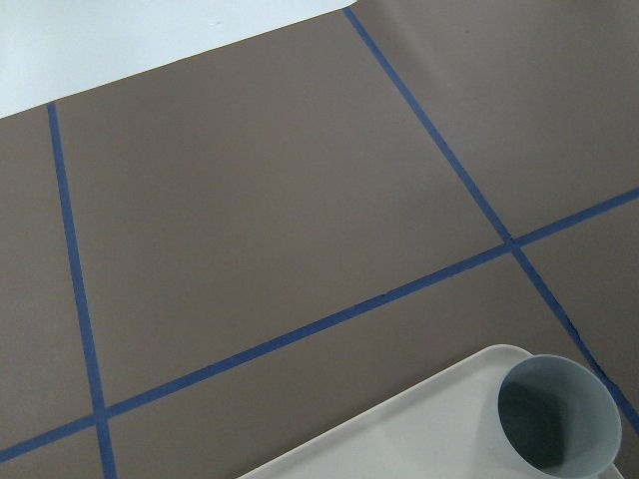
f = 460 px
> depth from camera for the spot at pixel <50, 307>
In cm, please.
44.3
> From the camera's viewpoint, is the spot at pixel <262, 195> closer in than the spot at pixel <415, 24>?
yes
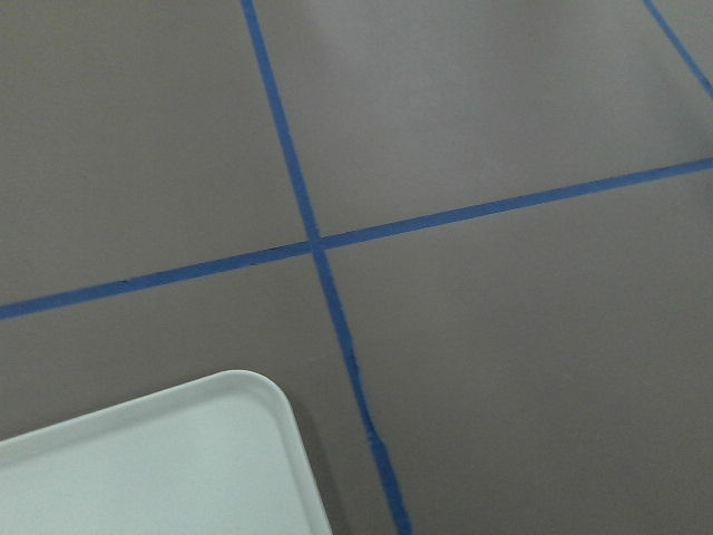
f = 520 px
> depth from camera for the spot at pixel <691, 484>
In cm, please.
33.6
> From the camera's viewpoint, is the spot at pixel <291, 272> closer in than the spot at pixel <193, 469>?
no
